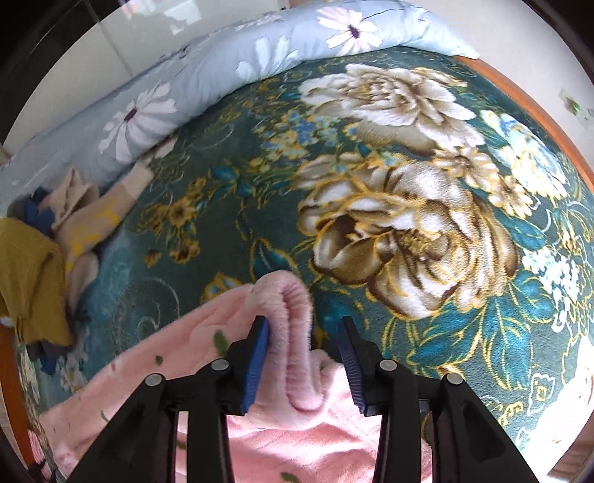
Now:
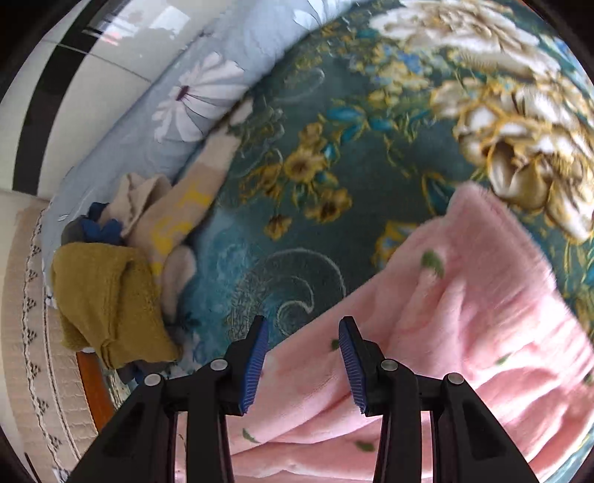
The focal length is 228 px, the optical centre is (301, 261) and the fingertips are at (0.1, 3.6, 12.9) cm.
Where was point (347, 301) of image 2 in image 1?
[173, 327]
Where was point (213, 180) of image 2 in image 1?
[125, 204]
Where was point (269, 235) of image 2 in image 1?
[145, 263]
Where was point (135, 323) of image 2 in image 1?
[45, 307]
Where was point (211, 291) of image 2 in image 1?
[102, 296]
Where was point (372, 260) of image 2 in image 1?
[199, 300]
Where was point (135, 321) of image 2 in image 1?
[45, 305]
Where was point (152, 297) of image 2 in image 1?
[60, 289]
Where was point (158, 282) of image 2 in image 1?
[67, 278]
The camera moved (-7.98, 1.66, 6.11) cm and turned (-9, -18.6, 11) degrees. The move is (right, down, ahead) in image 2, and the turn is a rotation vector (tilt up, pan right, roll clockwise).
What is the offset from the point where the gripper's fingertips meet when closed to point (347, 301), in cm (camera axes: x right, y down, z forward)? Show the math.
Match in image 1: (173, 327)
Lens distortion: too large to triangulate
Depth: about 15.4 cm
Right of the camera = (x - centre x) * depth / focal length = (347 - 301) * 15.4 / 228 = 3.1 cm
Down from the camera = (y - centre y) * depth / focal length = (301 - 261) * 15.4 / 228 = 2.7 cm
From the fingertips = (right, down, depth) - fingertips = (3.1, 2.7, 15.4) - (0.1, 3.6, 12.9) = (3.0, -0.9, 2.5) cm
Would the fingertips close on that exact spot? no
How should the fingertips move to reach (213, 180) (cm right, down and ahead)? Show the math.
Match in image 1: (125, 204)
Lens distortion: too large to triangulate
Depth: about 28.6 cm
Right of the camera: about -12.2 cm
Down from the camera: about -11.3 cm
From the fingertips = (right, down, depth) - fingertips = (-12.2, -11.3, 28.6) - (0.1, 3.6, 12.9) = (-12.3, -14.9, 15.7) cm
Would the fingertips close on that exact spot? no
